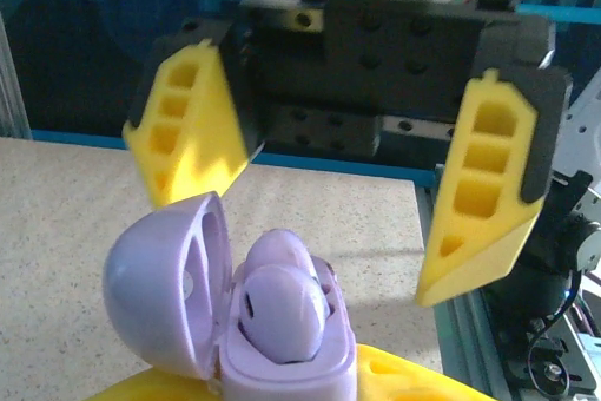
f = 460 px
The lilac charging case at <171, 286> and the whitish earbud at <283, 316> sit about 1.6 cm from each other.
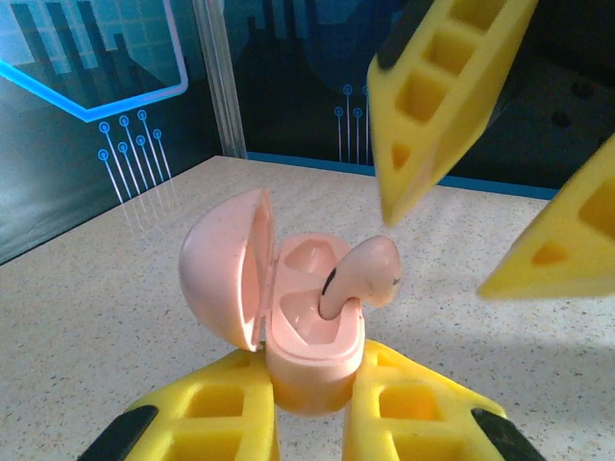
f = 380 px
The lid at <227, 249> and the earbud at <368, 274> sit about 2.9 cm from each other.
